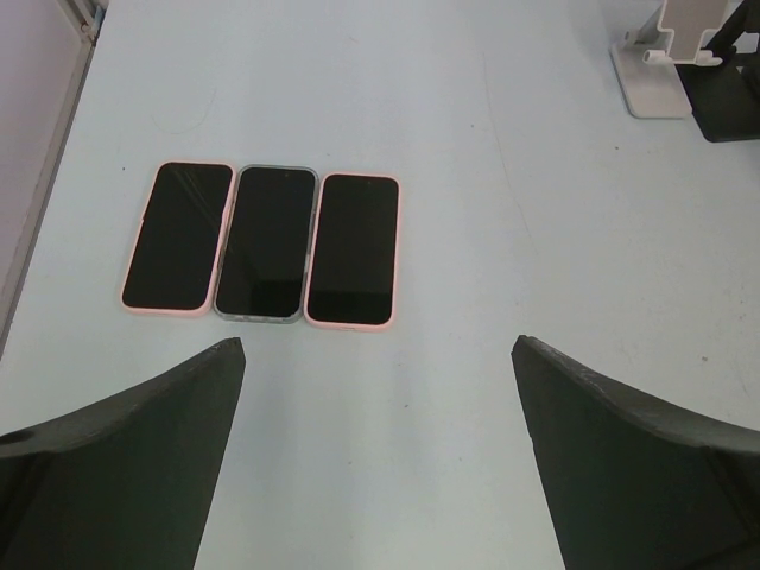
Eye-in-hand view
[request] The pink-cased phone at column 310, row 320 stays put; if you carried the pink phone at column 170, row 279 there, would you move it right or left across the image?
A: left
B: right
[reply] B
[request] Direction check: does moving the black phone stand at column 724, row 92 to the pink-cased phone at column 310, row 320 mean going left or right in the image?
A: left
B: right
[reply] A
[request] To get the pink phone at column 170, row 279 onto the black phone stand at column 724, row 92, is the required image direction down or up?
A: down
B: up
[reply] B
